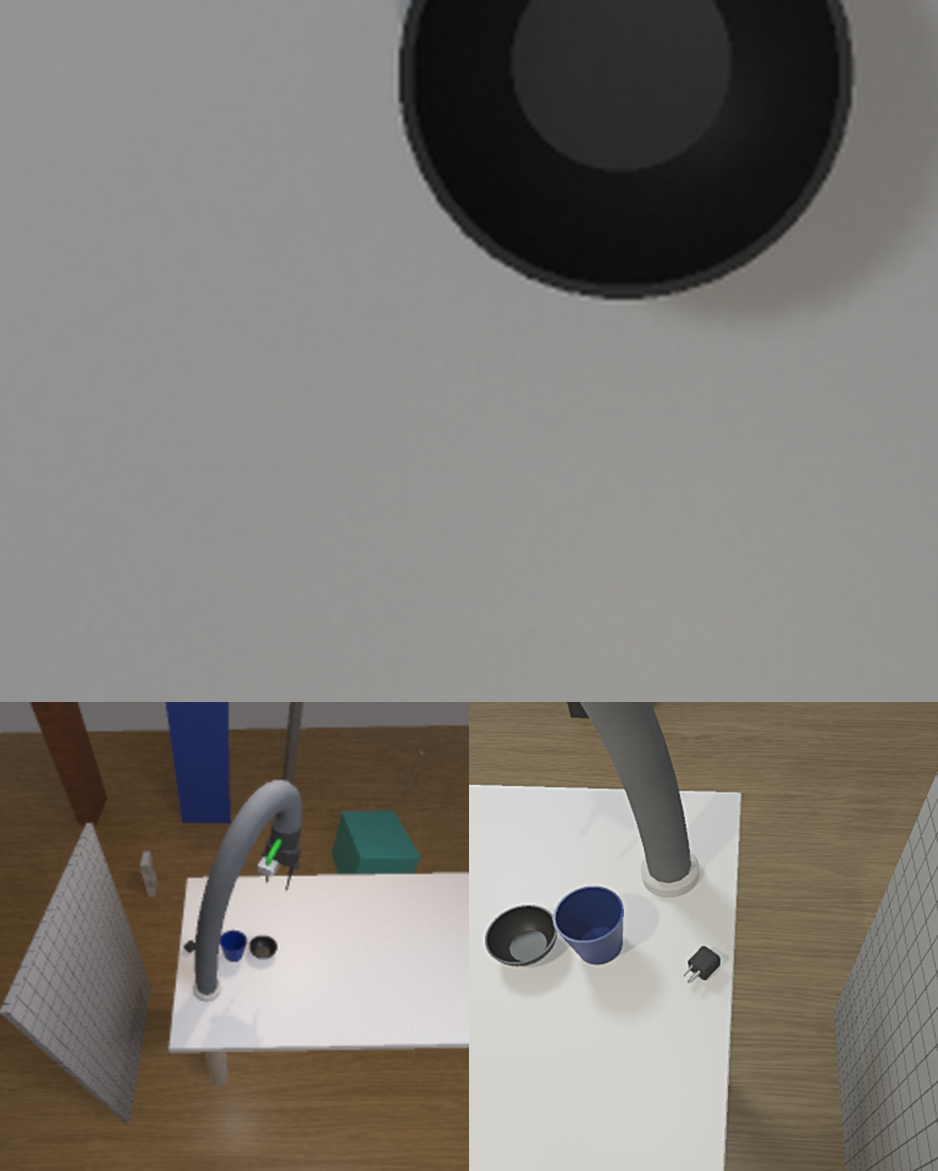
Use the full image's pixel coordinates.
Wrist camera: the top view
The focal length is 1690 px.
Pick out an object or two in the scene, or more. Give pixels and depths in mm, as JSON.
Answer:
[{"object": "bowl", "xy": [626, 72], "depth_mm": 388}]

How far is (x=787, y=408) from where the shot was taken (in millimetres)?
413

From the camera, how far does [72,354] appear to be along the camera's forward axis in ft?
1.375

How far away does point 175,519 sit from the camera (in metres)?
0.429

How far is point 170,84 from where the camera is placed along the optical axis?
399 millimetres

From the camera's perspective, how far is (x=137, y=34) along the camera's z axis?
39.6 cm

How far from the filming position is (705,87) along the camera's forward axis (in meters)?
0.388
